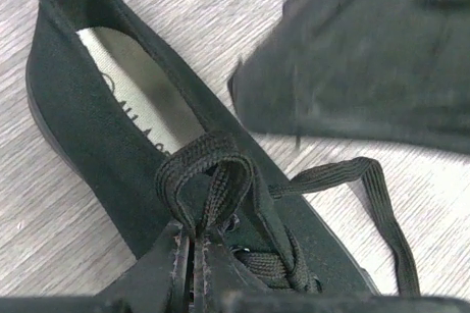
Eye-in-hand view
> Say whether the arm needs to shift left or right to align with the shoe at (92, 122). Reply in plain English.
Left, I think.
> How much farther forward along the gripper's pointing direction is the shoe at (92, 122) than the fingertips? A rough figure will do. Reply in plain English.
Roughly 33 millimetres.
